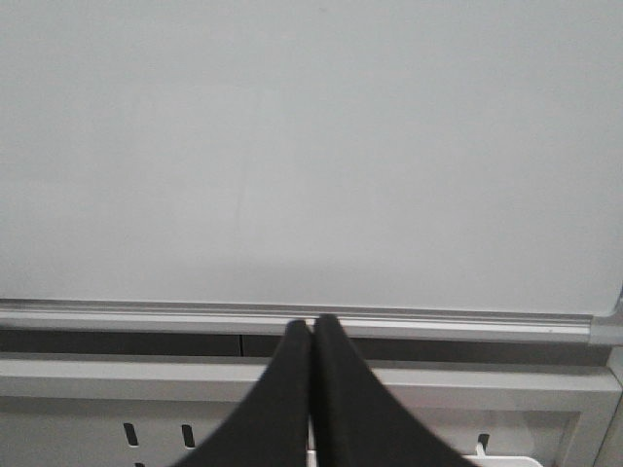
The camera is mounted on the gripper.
Less than 100mm between the lens and point 307,139?

No.

From where the camera sits, does point 201,194 lie nearer than point 596,391?

Yes.

please estimate depth for point 270,319
In millimeters, please. Use a full sentence.

Point 270,319 lies at roughly 272mm from the camera.

How far into the scene is point 576,83, counting from the camera, in millimeters? Use a full sentence.

Point 576,83 lies at roughly 210mm from the camera.

